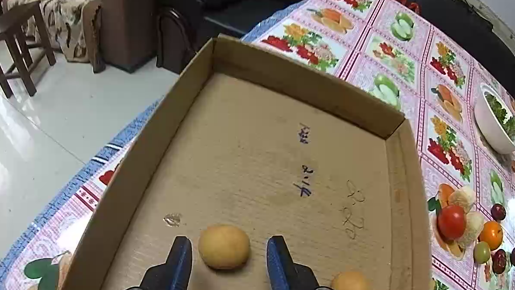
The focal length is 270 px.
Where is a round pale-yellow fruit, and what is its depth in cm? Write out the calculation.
Location: (223, 247)
Opposite edges: (224, 223), (224, 271)
Span in the image = 271 - 223 = 48 px
Physical span ~ 2.7 cm
Distance = focal length * physical span / span in the image = 270 * 2.7 / 48 = 15.2 cm
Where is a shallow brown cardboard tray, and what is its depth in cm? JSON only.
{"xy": [406, 194], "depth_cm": 19.0}
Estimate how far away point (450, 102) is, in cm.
32.8
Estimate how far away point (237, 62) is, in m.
0.234
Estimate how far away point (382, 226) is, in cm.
19.0
